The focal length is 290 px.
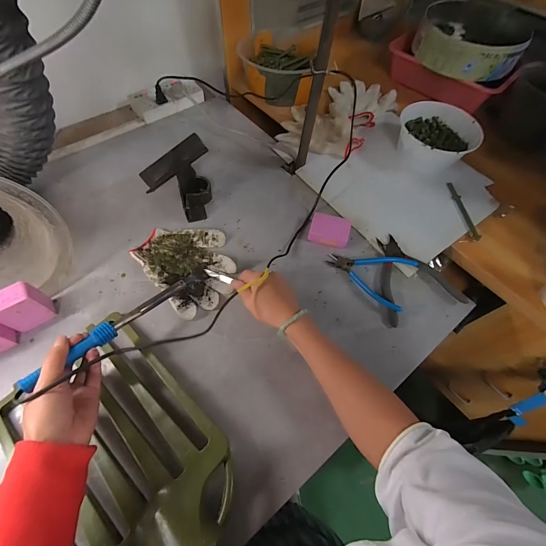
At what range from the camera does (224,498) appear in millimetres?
327

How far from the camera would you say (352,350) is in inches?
18.20

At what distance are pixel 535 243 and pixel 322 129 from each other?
0.512 metres

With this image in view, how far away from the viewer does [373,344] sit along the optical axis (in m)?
0.467

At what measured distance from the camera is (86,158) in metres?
0.651

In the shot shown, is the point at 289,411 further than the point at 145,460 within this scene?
Yes

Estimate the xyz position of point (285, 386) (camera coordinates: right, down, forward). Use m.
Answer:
(0.019, 0.167, 0.423)

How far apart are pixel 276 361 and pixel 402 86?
0.852 m

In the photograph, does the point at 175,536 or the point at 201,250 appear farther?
the point at 201,250

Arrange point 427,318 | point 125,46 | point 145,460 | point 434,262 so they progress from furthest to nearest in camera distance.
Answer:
point 125,46, point 434,262, point 427,318, point 145,460

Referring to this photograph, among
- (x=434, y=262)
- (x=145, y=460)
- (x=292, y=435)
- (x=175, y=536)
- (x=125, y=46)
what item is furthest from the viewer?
(x=125, y=46)

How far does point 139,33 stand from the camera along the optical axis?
0.700m

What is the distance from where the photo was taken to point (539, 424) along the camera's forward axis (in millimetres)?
639

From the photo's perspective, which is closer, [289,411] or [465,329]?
[289,411]

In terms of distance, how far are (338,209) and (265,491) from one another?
1.617 feet

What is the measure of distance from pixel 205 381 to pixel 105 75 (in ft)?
2.590

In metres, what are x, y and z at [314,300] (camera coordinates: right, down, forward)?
(0.072, 0.047, 0.492)

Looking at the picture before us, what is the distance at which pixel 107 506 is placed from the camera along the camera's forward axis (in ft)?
1.074

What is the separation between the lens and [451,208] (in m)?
0.601

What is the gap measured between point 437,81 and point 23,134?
37.22 inches

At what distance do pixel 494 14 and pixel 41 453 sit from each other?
1.292 meters

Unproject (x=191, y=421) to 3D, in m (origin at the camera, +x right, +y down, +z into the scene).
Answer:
(-0.104, 0.190, 0.366)

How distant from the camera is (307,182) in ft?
2.093
